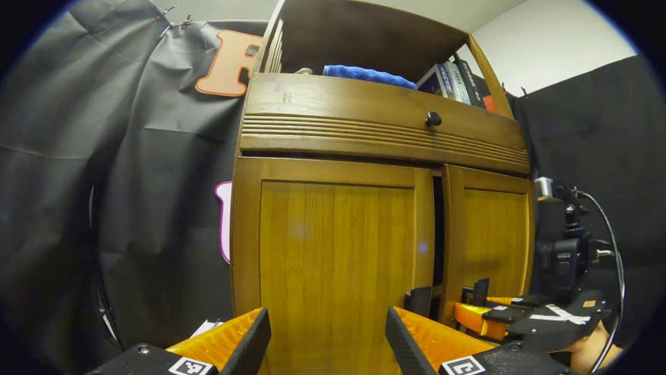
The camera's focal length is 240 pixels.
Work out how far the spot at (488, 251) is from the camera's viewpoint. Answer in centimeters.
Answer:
32.1cm
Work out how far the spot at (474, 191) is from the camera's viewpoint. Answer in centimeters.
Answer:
33.5cm
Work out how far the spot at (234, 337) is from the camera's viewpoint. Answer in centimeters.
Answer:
9.7cm
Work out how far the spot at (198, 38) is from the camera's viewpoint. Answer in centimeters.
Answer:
59.0cm
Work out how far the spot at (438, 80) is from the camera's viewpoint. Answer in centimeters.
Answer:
56.1cm
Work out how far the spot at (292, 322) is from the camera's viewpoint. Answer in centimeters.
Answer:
25.1cm
